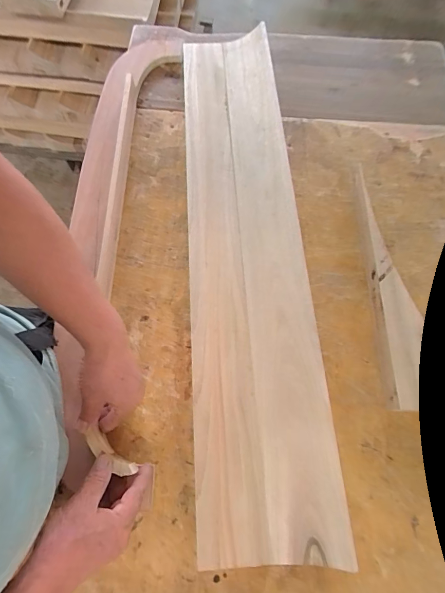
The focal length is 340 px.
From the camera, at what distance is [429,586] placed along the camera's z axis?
0.431 m

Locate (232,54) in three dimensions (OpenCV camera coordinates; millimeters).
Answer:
(20, -510, 721)

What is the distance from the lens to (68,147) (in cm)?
139.1

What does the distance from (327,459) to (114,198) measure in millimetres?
504

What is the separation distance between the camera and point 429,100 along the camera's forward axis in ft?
2.545

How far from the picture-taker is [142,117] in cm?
70.7

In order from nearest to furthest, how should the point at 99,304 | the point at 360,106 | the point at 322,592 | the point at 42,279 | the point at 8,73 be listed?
the point at 42,279, the point at 99,304, the point at 322,592, the point at 360,106, the point at 8,73

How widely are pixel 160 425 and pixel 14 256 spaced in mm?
299

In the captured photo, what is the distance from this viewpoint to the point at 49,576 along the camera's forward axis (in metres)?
0.301

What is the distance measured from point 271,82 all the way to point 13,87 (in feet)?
3.397

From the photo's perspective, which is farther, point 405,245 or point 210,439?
point 405,245

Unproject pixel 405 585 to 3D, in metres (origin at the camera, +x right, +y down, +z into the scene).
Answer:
(0.230, 0.363, 0.430)

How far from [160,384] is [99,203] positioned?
0.335 m

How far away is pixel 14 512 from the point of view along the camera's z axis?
234 millimetres

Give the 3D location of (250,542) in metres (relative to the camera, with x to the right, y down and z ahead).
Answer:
(0.032, 0.285, 0.397)

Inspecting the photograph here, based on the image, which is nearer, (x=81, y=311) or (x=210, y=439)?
(x=81, y=311)

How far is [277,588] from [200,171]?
2.020 feet

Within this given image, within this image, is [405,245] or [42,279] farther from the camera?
[405,245]

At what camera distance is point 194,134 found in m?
0.639

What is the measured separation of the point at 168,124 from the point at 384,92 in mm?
499

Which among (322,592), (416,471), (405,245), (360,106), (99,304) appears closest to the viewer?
(99,304)

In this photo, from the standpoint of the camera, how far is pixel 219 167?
608mm

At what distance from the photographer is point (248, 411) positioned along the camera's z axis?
0.452m
